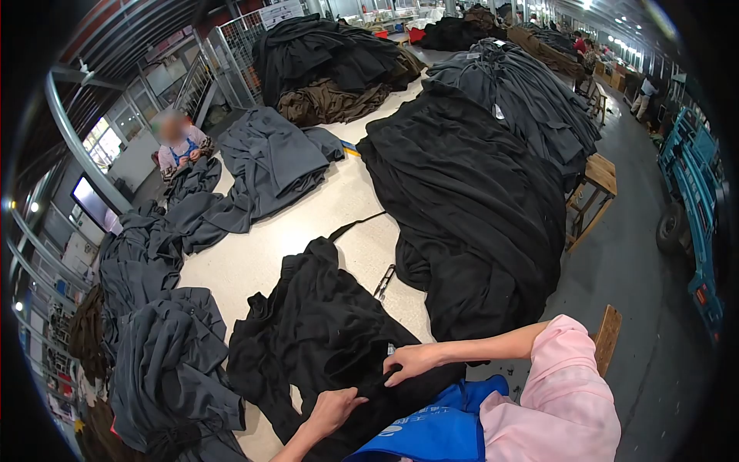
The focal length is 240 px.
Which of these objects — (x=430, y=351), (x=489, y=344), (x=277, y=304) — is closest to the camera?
(x=489, y=344)

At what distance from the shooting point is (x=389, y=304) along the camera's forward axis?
0.579m

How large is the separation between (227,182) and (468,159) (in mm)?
1064

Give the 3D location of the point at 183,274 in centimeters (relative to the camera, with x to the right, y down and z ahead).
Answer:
(-80.0, 14.4, 78.5)

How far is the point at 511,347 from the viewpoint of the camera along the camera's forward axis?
275mm

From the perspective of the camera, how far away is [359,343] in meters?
0.473

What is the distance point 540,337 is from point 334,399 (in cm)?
32.6

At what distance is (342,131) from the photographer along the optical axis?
3.463 feet

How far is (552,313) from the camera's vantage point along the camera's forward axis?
41.61 inches

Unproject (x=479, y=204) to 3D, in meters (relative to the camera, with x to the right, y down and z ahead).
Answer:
(0.260, -0.088, 0.513)

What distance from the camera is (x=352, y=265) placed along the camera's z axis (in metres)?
0.663

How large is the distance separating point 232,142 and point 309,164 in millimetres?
678

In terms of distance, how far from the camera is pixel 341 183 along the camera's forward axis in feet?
2.828

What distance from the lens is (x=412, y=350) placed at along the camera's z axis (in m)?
0.343

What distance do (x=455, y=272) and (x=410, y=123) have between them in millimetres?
454

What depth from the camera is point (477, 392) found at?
37.7cm

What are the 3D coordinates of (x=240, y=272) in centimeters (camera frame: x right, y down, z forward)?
(-44.9, 10.8, 73.6)

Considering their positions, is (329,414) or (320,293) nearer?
(329,414)

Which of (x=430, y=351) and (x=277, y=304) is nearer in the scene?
(x=430, y=351)

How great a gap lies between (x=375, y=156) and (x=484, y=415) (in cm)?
69.4

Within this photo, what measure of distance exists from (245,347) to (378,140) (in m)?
0.676

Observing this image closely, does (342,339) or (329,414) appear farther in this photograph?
(342,339)

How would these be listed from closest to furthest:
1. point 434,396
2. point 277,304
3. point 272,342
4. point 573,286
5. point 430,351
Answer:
point 430,351 < point 434,396 < point 272,342 < point 277,304 < point 573,286
